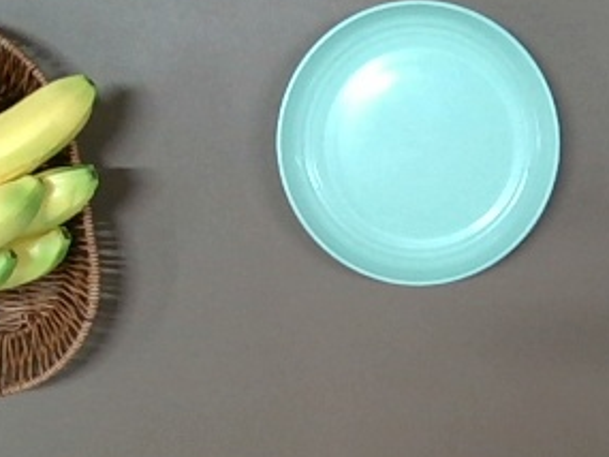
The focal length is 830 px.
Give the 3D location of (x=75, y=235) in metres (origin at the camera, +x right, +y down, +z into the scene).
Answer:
(-0.166, 0.007, 0.643)

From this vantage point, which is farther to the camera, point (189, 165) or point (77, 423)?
point (77, 423)

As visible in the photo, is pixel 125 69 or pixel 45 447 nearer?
pixel 125 69

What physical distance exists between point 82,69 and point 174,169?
0.314ft

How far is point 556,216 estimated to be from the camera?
0.599 metres

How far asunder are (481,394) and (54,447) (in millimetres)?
348

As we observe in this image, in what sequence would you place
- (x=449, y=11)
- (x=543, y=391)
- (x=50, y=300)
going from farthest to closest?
1. (x=50, y=300)
2. (x=543, y=391)
3. (x=449, y=11)

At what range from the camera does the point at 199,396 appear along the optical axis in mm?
667

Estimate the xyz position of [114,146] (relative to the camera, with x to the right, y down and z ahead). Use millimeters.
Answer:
(-138, -60, 643)

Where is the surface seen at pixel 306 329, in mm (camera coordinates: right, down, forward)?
(3, 79, 644)

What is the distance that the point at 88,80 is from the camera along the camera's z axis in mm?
588

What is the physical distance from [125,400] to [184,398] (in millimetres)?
48

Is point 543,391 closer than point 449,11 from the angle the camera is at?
No

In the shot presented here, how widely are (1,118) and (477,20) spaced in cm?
32.1

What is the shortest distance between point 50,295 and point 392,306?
10.29 inches

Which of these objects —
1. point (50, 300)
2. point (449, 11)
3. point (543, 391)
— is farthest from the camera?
point (50, 300)

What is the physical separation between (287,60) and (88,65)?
14.5cm

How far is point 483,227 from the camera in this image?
23.58 inches

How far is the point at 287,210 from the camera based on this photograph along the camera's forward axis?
63.1 centimetres

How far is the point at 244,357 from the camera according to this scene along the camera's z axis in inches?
25.80

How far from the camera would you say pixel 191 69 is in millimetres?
624

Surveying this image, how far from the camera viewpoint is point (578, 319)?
0.609 m

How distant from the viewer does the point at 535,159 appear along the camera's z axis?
582 mm
